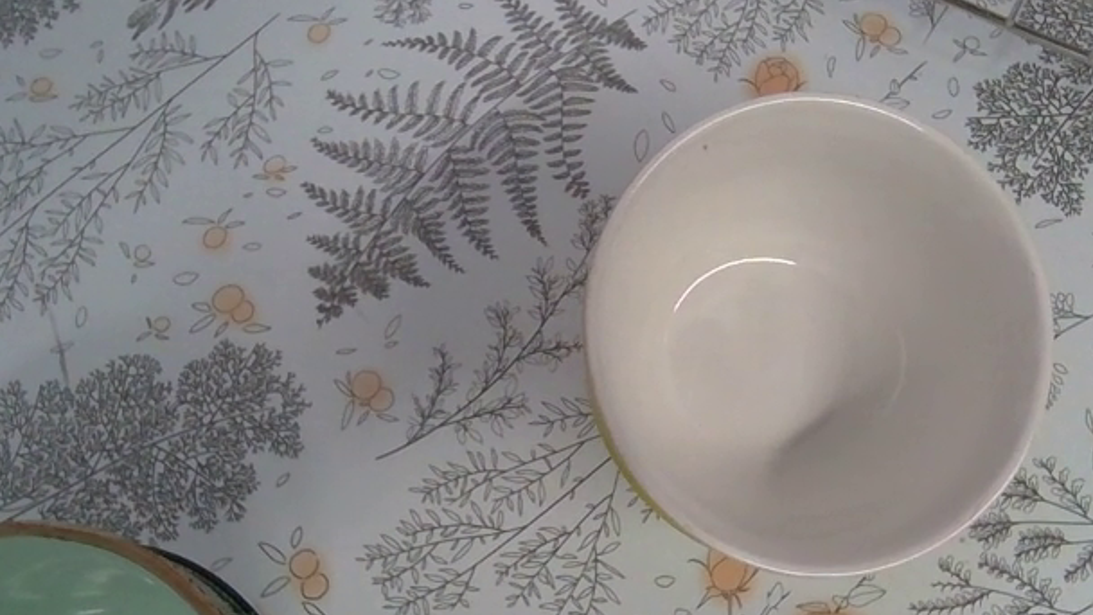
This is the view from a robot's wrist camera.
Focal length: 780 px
**Question:** Hey, how wide's the cream bowl at (818, 303)?
**Answer:** The cream bowl at (818, 303): about 4.5 inches.

